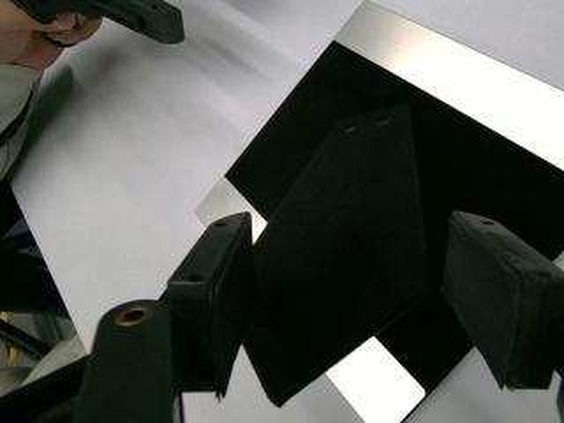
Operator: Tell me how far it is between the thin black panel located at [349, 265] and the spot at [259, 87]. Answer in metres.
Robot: 0.163 m
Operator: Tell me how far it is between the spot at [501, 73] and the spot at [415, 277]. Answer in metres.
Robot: 0.123 m
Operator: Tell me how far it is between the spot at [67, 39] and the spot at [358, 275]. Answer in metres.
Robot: 0.281 m
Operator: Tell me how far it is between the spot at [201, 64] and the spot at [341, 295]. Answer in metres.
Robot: 0.222 m
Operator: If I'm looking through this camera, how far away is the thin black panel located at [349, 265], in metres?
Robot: 0.110 m
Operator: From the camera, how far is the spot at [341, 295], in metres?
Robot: 0.103 m
